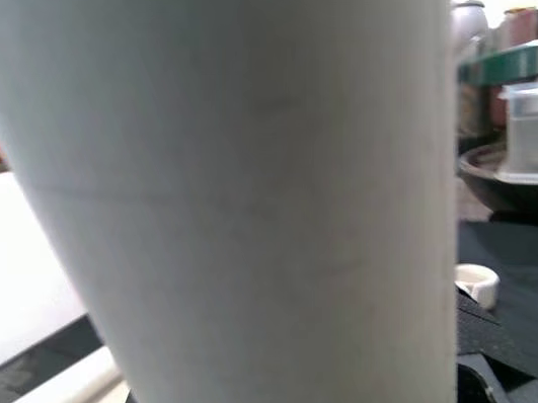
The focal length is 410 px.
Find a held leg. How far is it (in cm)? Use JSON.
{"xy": [247, 185], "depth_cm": 4.7}
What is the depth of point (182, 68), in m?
0.04
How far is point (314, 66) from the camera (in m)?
0.04
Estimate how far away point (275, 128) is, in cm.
4.5
